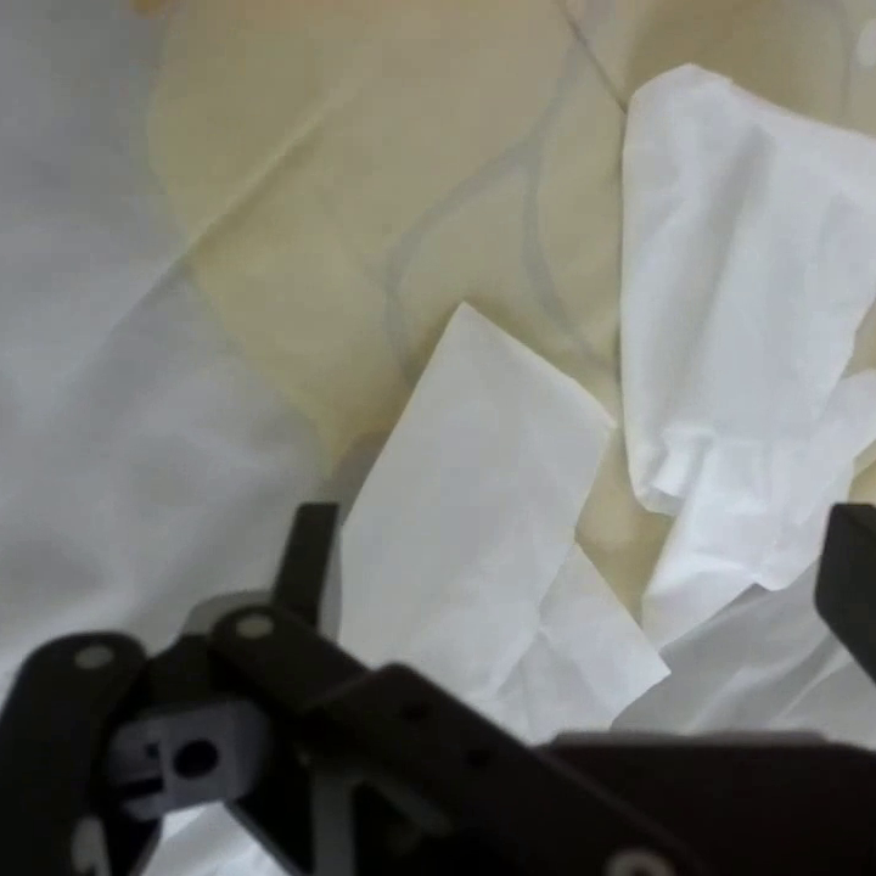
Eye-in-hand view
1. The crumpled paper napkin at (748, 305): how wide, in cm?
6.0 centimeters
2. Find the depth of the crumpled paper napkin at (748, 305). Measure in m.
0.232 meters
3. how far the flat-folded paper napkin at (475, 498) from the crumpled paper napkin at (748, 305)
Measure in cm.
8.7 centimeters
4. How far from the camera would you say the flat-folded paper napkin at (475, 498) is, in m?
0.236 meters
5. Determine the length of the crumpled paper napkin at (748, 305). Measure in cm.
13.7 centimeters
